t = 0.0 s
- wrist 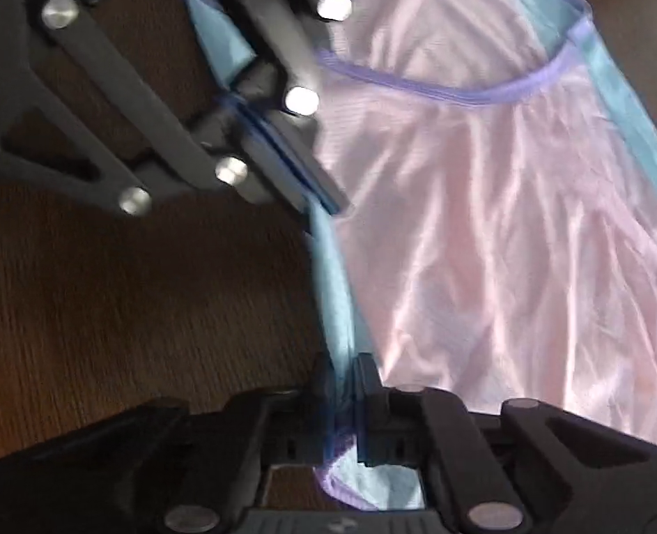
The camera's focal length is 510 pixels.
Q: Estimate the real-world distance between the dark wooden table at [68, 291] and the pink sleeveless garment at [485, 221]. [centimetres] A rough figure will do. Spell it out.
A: Seventeen centimetres.
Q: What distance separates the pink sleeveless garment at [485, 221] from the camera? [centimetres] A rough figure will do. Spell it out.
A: Twenty-two centimetres.
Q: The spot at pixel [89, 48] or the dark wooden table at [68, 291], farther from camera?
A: The dark wooden table at [68, 291].
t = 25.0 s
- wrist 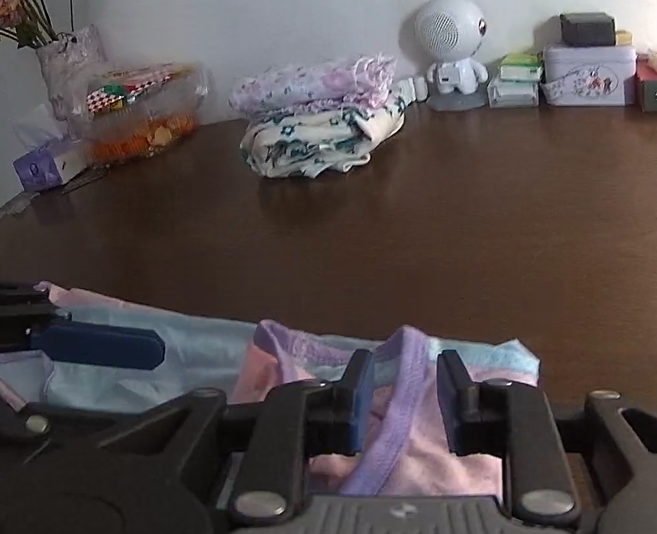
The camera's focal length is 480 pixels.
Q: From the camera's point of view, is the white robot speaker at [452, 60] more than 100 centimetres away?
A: Nope.
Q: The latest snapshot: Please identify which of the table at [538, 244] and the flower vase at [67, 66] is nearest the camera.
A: The table.
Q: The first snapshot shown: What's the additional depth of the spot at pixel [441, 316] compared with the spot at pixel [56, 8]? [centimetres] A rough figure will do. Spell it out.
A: Ten centimetres.
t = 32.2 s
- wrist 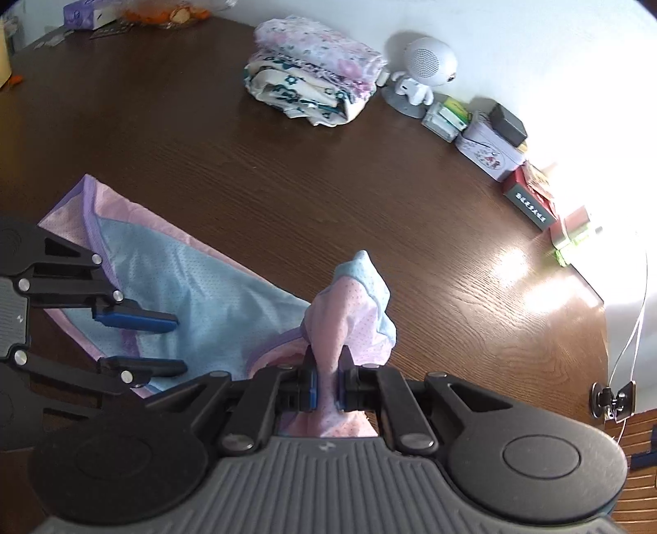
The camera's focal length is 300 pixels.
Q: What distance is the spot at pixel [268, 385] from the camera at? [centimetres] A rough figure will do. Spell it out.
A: Nine centimetres.
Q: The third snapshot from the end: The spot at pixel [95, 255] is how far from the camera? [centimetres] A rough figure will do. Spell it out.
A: Seventeen centimetres.
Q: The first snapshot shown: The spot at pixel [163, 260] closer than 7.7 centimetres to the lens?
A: Nope.
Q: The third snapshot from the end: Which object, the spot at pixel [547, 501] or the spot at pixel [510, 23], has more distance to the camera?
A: The spot at pixel [510, 23].
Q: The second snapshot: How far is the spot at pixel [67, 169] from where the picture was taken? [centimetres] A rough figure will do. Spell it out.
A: Seventy-six centimetres.
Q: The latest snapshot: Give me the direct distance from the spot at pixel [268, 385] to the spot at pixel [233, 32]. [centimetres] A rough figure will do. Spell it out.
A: Sixty centimetres.
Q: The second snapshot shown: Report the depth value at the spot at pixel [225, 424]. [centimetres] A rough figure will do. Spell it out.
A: Nine centimetres.
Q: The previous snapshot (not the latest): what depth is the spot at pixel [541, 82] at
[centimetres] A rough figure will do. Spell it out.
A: Forty-nine centimetres.
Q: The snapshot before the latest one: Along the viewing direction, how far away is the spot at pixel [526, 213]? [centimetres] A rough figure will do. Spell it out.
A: Thirty-two centimetres.
